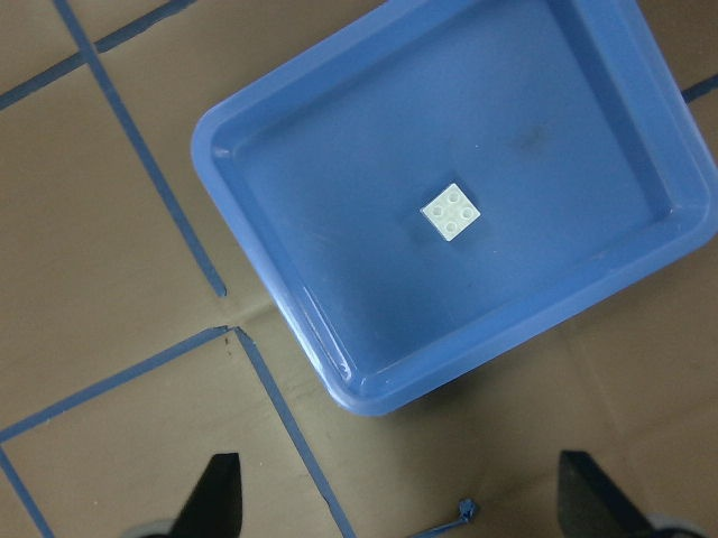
> Move the jaws to point at the loose white block near 449,212: how far each way?
52 millimeters right; 75 millimeters up
> Quick check: fingertips to the loose white block near 449,212, along the approach axis, how far?
245 millimeters
